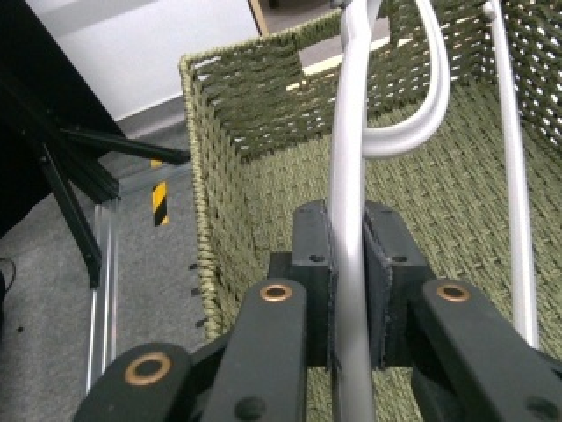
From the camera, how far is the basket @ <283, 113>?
13.7in.
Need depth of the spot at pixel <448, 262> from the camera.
Maybe 10.4in.
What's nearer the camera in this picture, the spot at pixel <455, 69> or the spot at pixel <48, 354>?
The spot at pixel <455, 69> sits closer.
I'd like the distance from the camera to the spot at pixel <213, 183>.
About 9.5in.
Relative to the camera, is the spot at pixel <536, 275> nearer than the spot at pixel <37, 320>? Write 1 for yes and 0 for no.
1
